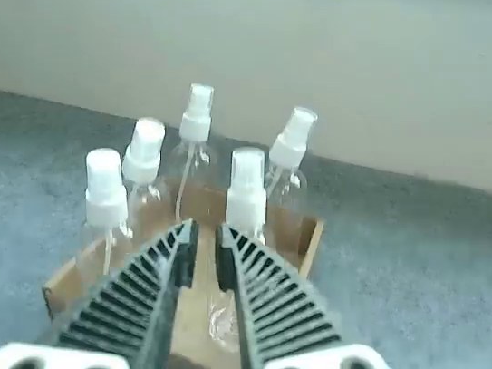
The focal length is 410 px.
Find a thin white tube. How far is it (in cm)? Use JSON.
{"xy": [190, 149], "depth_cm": 31.2}
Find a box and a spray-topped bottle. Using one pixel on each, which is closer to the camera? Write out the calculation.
Box: at (194, 350), depth ≈ 27.0 cm
Spray-topped bottle: at (190, 167), depth ≈ 31.8 cm
Depths: 27.0 < 31.8
Closer: box
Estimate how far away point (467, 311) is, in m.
0.314
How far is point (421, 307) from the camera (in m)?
0.314
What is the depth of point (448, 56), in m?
0.417
